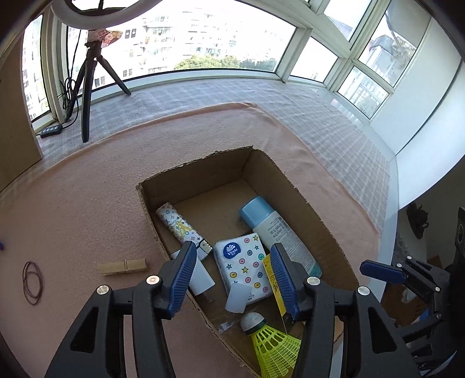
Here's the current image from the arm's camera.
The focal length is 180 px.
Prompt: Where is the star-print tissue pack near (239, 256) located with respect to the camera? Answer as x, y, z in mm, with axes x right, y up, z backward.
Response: (7, -63, -185)

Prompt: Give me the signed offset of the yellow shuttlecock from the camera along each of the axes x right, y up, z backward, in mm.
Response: (42, -147, -123)

